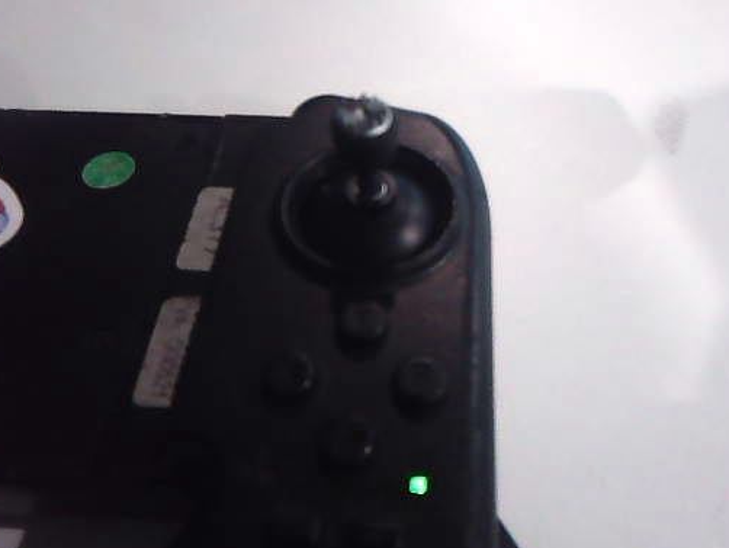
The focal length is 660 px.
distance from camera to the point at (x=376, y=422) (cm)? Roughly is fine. 9 centimetres
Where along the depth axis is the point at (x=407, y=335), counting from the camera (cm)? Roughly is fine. 9 centimetres
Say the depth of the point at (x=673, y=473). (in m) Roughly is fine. 0.12 metres
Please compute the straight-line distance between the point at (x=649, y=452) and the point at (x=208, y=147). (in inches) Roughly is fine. 4 inches
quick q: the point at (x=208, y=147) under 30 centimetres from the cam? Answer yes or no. Yes
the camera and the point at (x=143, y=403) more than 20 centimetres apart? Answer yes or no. No
